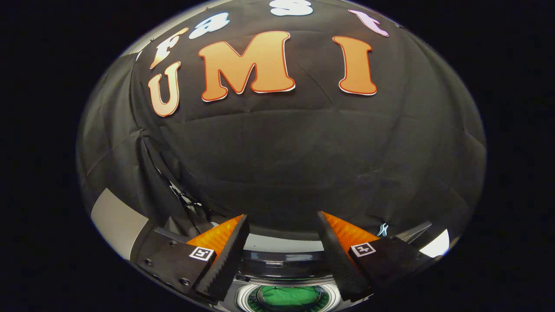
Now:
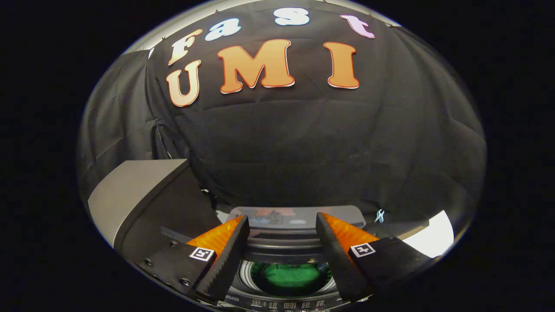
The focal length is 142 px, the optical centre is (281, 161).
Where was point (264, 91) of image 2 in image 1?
[256, 98]
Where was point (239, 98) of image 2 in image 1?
[225, 107]
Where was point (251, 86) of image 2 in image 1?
[239, 91]
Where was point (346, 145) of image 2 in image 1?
[356, 164]
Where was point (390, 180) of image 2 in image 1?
[398, 196]
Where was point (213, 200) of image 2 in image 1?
[207, 213]
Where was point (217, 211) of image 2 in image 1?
[213, 223]
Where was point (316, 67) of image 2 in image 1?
[323, 67]
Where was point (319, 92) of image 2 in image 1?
[327, 100]
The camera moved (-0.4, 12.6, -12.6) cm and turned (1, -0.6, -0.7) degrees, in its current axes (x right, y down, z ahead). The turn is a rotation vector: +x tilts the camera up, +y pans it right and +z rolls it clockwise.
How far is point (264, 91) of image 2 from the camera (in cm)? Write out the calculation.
Match in image 1: (256, 98)
Lens distortion: too large to triangulate
Depth by eye: about 60.1 cm
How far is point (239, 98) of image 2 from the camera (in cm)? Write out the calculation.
Match in image 1: (225, 107)
Lens distortion: too large to triangulate
Depth by eye: about 63.8 cm
